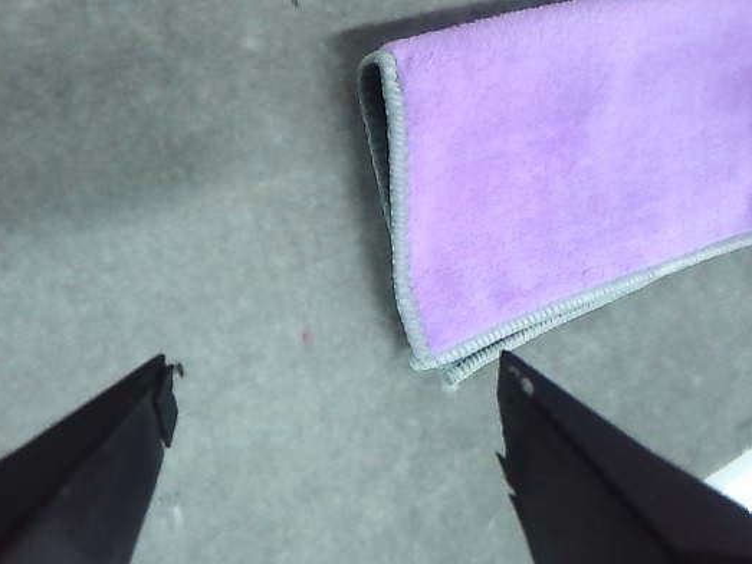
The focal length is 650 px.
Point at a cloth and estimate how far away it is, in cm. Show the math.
Pixel: (572, 150)
Edge pixels: (561, 3), (615, 299)
Apparent size = √((615 - 561)² + (299 - 3)²) = 301 px
Physical size ≈ 12.4 cm
Depth = focal length · physical size / apparent size = 650 · 12.4 / 301 = 26.8 cm
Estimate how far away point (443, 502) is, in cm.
26.0
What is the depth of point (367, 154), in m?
0.233
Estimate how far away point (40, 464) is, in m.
0.086
